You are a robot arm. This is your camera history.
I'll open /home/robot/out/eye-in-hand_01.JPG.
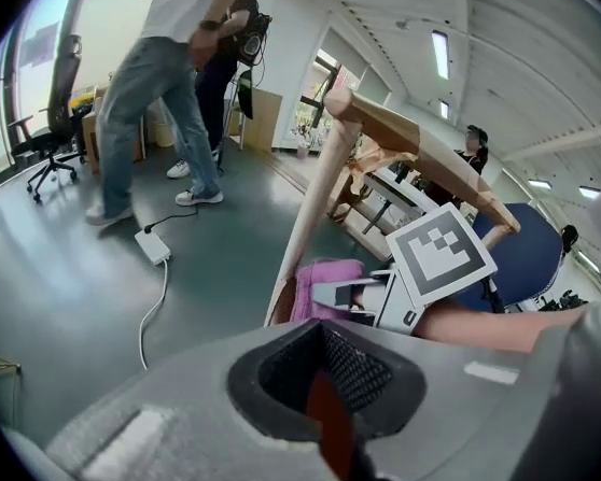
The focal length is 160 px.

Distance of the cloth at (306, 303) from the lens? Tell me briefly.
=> Depth: 0.203 meters.
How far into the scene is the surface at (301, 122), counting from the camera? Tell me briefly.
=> Roughly 2.871 meters from the viewpoint.
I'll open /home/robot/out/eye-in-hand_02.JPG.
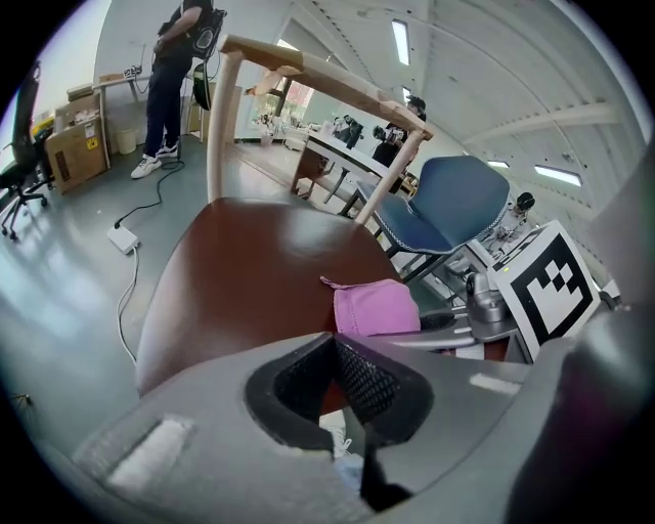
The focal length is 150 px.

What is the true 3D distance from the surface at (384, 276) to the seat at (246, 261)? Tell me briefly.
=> 0.229 meters
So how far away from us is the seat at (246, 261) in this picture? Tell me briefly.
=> Estimated at 0.185 meters.
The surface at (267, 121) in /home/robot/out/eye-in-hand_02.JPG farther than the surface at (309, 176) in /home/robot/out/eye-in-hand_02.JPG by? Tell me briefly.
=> Looks like 1.106 meters.
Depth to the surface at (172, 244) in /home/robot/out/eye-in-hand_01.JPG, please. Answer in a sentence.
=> The depth is 0.664 meters.
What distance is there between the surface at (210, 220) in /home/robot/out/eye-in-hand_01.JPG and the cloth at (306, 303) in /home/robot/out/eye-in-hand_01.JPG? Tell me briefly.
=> About 0.832 meters.
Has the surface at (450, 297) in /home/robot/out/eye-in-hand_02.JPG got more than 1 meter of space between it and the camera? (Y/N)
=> Y
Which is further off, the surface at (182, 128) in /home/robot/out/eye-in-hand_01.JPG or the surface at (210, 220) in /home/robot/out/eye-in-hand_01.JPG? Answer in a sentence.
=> I'd go with the surface at (210, 220) in /home/robot/out/eye-in-hand_01.JPG.
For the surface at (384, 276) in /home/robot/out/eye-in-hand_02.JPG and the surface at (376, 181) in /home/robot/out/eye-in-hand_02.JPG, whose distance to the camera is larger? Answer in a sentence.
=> The surface at (376, 181) in /home/robot/out/eye-in-hand_02.JPG lies farther out.
